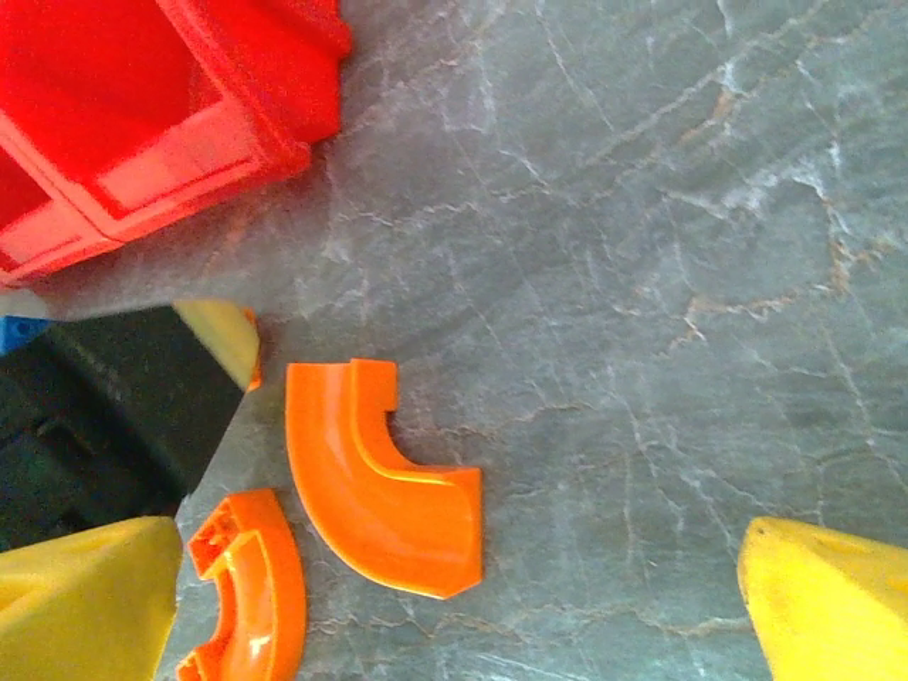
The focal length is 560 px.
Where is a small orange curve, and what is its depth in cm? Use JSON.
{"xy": [402, 521], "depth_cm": 16.0}
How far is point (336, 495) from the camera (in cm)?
17.1
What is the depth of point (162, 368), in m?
0.16
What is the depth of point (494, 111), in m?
0.17
